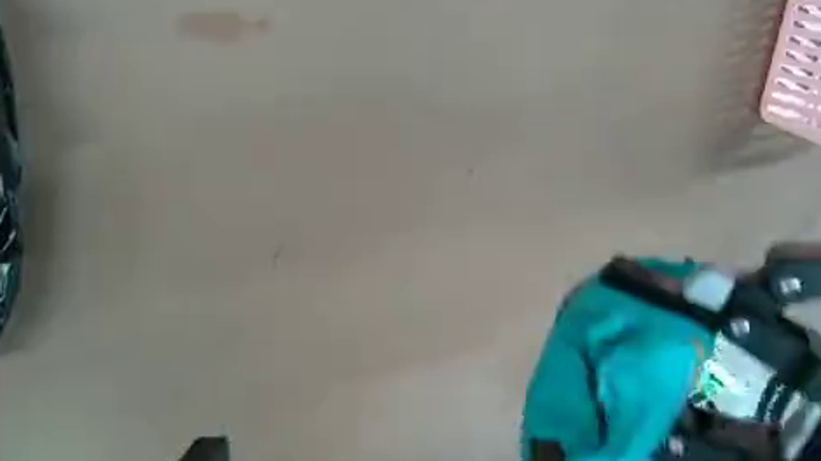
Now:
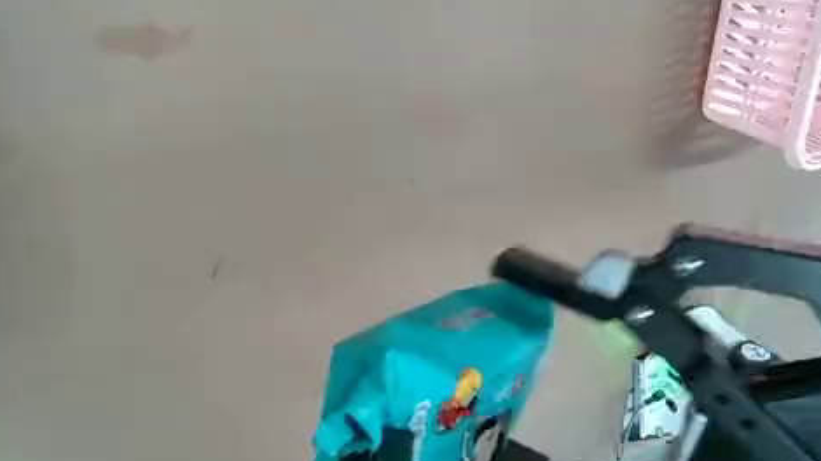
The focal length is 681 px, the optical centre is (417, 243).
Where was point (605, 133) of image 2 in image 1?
[661, 132]
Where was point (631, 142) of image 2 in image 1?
[687, 142]
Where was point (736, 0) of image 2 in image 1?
[802, 3]
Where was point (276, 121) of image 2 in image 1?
[344, 109]
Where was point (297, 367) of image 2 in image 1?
[349, 351]
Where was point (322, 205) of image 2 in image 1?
[382, 193]
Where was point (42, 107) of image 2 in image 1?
[126, 88]
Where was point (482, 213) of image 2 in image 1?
[537, 208]
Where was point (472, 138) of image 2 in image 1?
[531, 133]
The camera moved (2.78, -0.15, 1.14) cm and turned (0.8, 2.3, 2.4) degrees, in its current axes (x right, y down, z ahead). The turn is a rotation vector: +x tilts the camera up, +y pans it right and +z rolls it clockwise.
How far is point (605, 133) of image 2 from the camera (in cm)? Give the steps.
Match in image 1: (661, 132)
Lens distortion: small
Without the rotation = (661, 132) rotated by (-0.8, -2.3, -2.4) degrees = (626, 134)
Disparity in x = 626 − 605 = 21 px
Pixels from centre = 626 − 417 = 209 px
Depth = (focal length × move right − pixels from centre × move ahead) ÷ disparity = (681 × 2.78 − 209 × 1.14) ÷ 21 = (1893.18 − 238.26) ÷ 21 = 1654.92 ÷ 21 = 78.8 cm
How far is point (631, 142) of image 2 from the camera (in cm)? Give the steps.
Match in image 1: (687, 142)
Lens distortion: small
Without the rotation = (687, 142) rotated by (-0.8, -2.3, -2.4) degrees = (651, 143)
Disparity in x = 651 − 631 = 20 px
Pixels from centre = 651 − 417 = 234 px
Depth = (focal length × move right − pixels from centre × move ahead) ÷ disparity = (681 × 2.78 − 234 × 1.14) ÷ 20 = (1893.18 − 266.76) ÷ 20 = 1626.42 ÷ 20 = 81.3 cm
